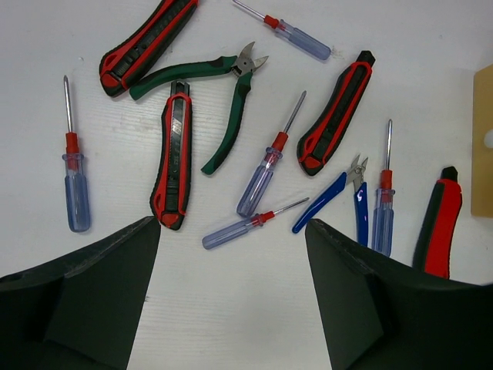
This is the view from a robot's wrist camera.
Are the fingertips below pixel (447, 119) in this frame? Yes.
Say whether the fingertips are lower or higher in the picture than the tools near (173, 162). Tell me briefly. In the picture, the fingertips appear lower than the tools near (173, 162).
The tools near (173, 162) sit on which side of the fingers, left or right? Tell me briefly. Looks like left.
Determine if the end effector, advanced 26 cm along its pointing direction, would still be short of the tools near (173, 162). No.
